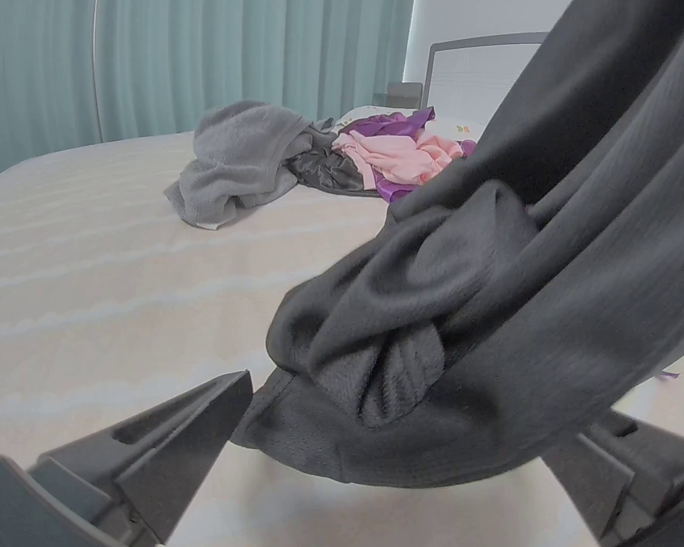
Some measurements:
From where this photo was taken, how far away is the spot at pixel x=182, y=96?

43.3 inches

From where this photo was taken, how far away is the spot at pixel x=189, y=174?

10.4 inches

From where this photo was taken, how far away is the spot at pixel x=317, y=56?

45.7 inches

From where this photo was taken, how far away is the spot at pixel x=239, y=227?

11.1 inches

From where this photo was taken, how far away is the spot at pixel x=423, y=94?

44.7 inches

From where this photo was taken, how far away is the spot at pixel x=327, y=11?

40.2 inches

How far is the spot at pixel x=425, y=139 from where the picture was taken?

14.3 inches

